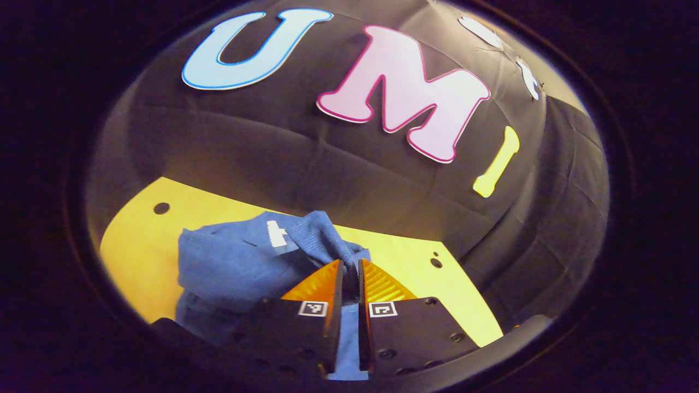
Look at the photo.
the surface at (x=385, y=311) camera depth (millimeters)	62
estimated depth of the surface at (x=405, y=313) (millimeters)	58
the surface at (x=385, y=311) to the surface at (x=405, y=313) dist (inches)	0.4
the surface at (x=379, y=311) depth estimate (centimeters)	6.2
